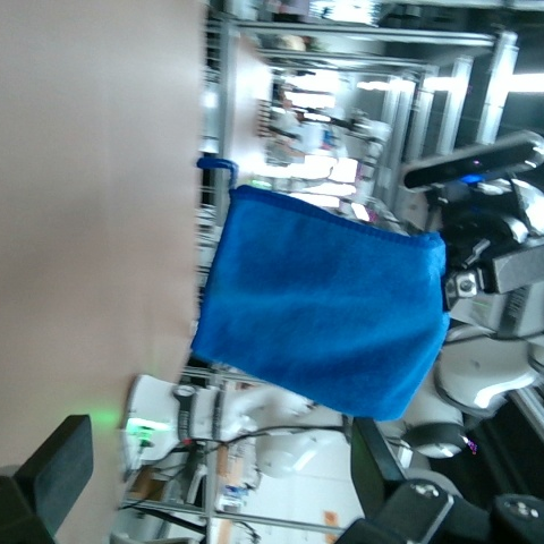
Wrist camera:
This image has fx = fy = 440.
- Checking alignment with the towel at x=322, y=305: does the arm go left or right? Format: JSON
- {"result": "right"}
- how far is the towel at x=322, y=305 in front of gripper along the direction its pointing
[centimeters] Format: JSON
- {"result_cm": 9.8}
